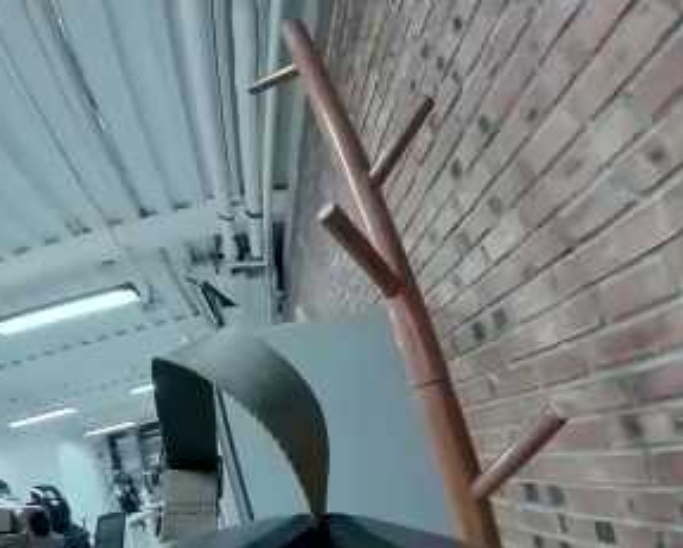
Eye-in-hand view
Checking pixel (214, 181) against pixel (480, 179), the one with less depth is pixel (480, 179).
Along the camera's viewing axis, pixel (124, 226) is 7.7 ft out.
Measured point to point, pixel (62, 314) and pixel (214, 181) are 5.5 ft apart.
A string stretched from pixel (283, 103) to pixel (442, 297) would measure 4.0 ft.
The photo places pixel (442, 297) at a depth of 2.7 ft.
